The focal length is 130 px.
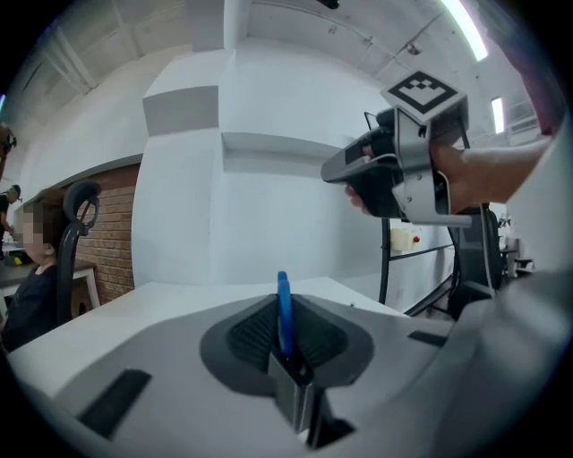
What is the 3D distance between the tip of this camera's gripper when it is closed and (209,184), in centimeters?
55.9

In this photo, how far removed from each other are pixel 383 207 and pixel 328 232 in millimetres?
701

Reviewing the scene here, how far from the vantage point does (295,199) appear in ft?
2.590

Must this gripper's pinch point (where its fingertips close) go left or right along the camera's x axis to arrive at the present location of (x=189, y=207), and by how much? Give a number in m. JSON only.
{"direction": "left", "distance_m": 0.399}

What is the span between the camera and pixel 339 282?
832 mm

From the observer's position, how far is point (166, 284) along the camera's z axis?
1.376 ft

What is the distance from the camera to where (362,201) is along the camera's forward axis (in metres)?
0.166

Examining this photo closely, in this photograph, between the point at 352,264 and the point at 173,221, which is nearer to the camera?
the point at 173,221

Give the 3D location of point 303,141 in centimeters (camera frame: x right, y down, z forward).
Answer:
(10.0, -48.5, 66.9)

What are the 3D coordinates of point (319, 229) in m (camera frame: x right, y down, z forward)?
(0.205, 0.003, 0.816)

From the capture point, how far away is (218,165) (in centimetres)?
58.8

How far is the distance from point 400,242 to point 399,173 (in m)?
0.590

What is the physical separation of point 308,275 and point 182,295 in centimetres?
64.4

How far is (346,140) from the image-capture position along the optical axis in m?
0.733

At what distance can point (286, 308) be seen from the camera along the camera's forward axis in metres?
0.098

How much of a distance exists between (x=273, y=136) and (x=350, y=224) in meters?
0.727

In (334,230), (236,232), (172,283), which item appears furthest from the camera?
(334,230)

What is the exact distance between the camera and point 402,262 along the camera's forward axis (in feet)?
3.350

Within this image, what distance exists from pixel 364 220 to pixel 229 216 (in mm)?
912

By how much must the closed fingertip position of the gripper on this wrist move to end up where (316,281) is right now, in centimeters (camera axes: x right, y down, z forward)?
(13.9, 20.0, 50.6)

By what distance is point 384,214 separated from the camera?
148mm

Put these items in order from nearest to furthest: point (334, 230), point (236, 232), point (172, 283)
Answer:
point (172, 283), point (236, 232), point (334, 230)

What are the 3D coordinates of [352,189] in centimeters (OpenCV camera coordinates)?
(9.3, -5.6, 17.3)

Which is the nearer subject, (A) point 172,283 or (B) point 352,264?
(A) point 172,283

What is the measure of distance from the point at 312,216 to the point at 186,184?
67.3 centimetres

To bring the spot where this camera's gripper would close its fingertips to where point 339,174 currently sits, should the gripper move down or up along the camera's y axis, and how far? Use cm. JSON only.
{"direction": "up", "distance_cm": 12.2}
